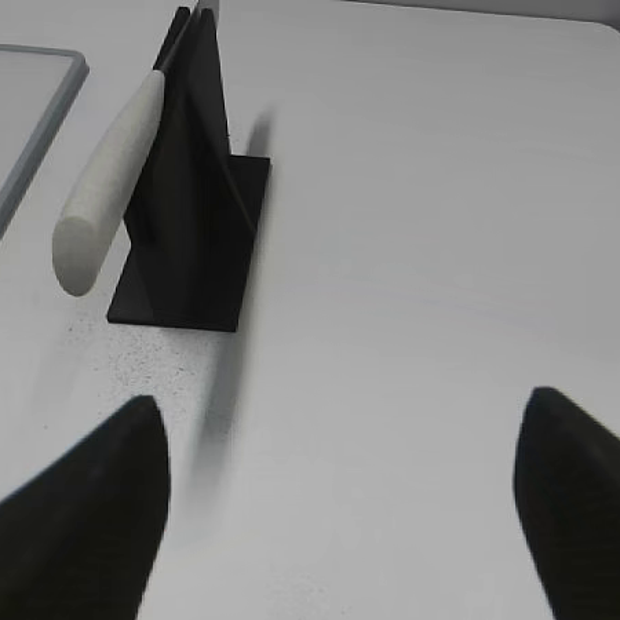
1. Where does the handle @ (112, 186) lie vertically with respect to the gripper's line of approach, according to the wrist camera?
0.002 m up
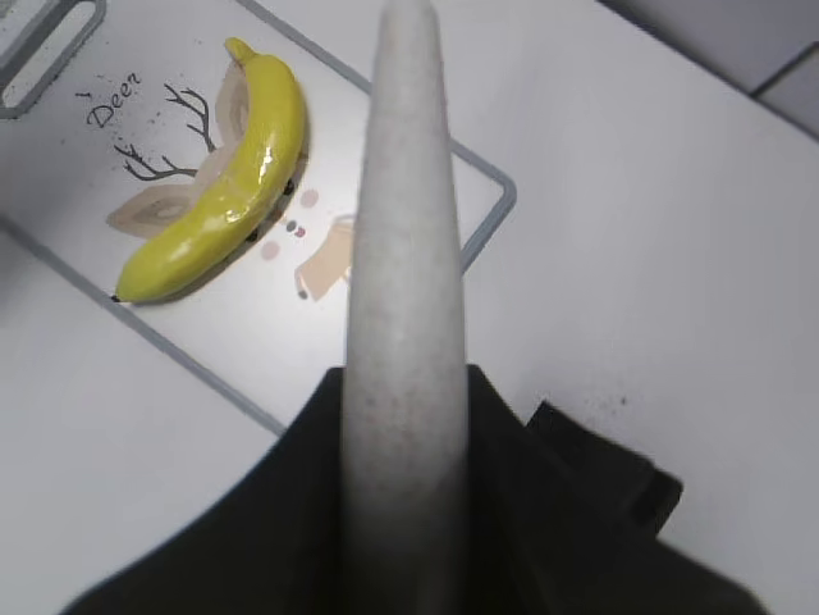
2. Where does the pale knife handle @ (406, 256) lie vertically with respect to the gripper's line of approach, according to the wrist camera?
0.040 m up
